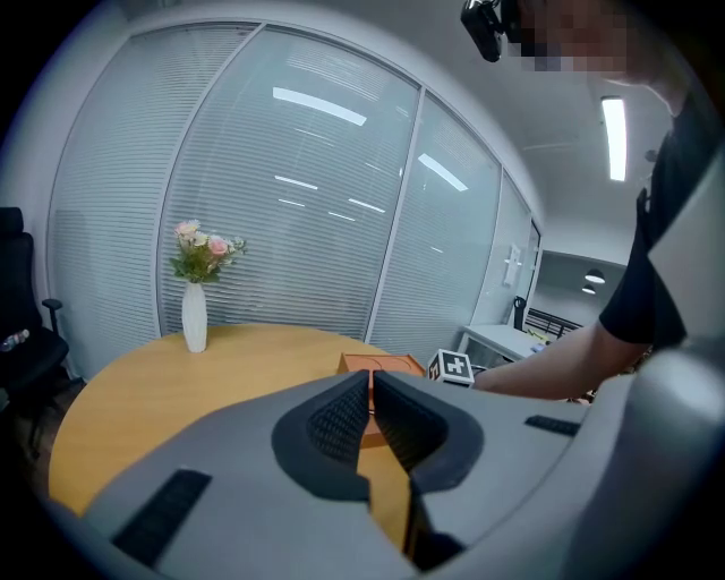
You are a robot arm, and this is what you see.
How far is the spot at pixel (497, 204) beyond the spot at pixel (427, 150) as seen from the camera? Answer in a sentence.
The depth offset of the spot at pixel (497, 204) relative to the spot at pixel (427, 150) is 0.433 metres.
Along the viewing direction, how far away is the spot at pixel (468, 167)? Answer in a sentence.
By my estimate, the spot at pixel (468, 167) is 1.029 metres from the camera.
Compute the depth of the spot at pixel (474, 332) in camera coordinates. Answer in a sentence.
The spot at pixel (474, 332) lies at roughly 1.297 metres from the camera.
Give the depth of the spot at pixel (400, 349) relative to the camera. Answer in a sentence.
The spot at pixel (400, 349) has a depth from the camera of 1.139 metres.
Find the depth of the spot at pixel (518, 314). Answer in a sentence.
In this image, the depth of the spot at pixel (518, 314) is roughly 1.770 metres.
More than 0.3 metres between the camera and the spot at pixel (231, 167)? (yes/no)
yes
